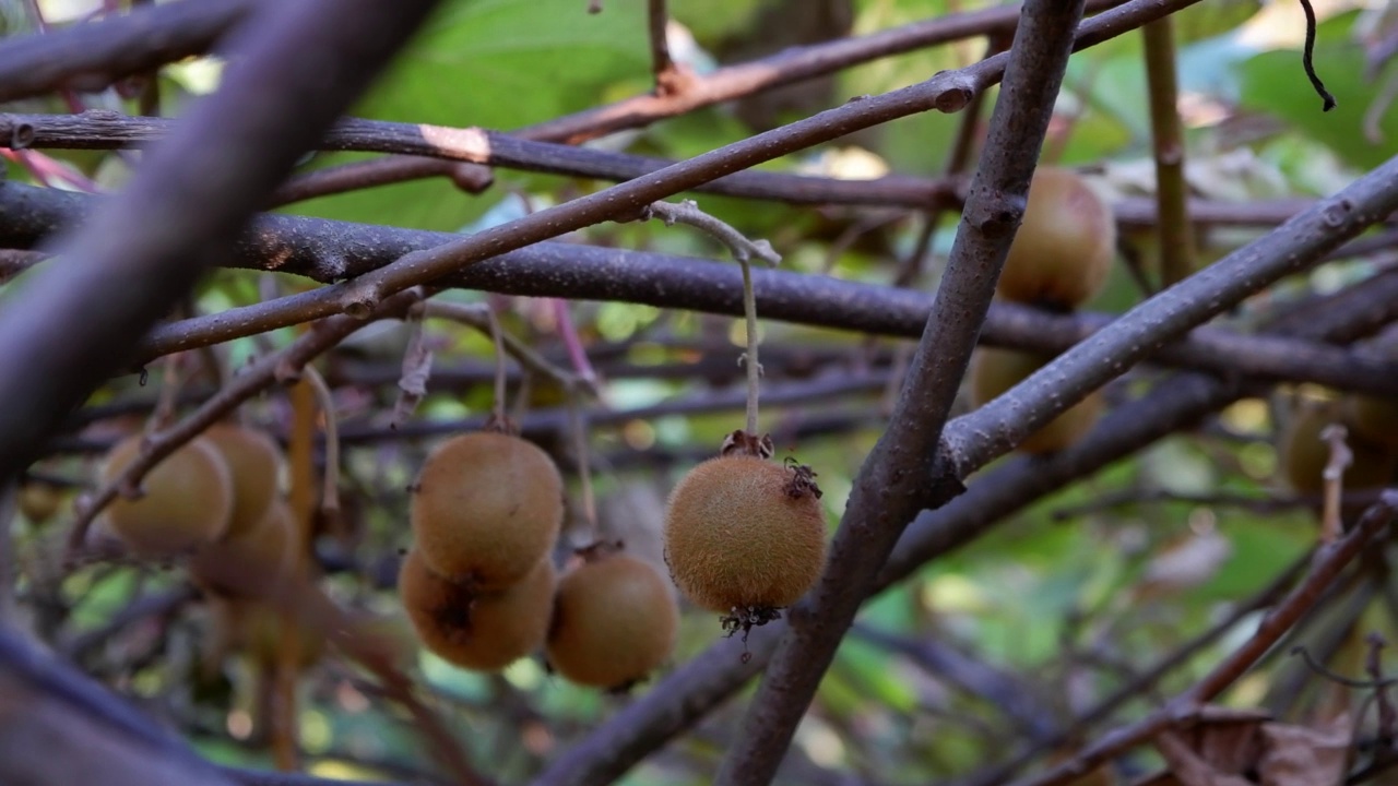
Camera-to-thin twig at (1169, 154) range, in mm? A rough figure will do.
about 647mm
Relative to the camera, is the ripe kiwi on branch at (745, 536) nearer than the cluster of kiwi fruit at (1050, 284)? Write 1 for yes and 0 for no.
1
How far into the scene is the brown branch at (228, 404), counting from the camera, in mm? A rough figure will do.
about 550mm
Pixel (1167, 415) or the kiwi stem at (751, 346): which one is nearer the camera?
the kiwi stem at (751, 346)
